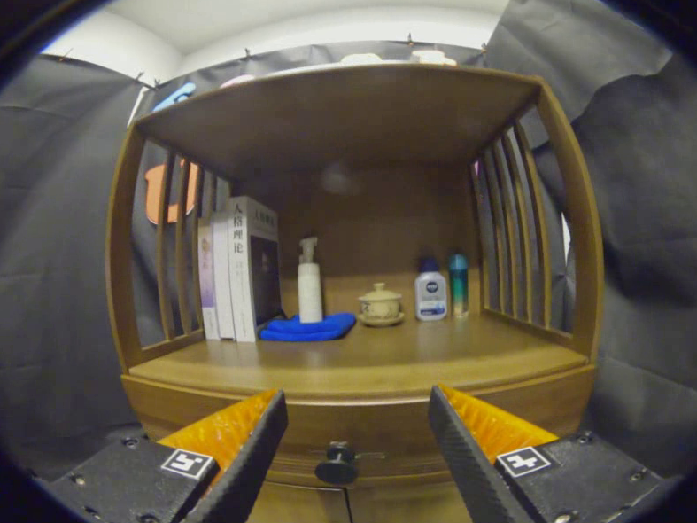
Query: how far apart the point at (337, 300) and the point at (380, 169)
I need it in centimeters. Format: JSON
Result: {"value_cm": 35.3}
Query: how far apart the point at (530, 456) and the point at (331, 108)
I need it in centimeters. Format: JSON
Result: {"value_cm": 46.0}
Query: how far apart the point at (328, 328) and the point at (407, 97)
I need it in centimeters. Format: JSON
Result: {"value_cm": 44.8}
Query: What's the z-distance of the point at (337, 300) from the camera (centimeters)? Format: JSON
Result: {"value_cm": 61.3}
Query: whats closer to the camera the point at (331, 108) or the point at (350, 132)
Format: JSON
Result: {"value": "point at (331, 108)"}
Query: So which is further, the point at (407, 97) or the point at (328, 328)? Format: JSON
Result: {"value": "point at (328, 328)"}
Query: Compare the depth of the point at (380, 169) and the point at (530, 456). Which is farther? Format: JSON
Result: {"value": "point at (380, 169)"}
